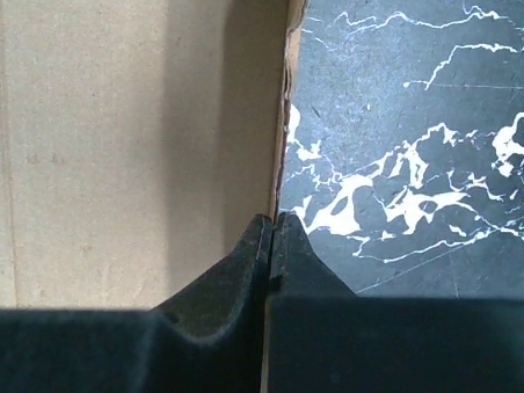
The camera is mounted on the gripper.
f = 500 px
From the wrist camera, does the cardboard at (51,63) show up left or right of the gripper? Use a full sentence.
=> Compared with the jaws, the cardboard at (51,63) is off to the left.
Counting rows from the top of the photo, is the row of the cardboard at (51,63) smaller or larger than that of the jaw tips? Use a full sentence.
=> The row number is smaller for the cardboard at (51,63).
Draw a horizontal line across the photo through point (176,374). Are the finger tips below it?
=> No.
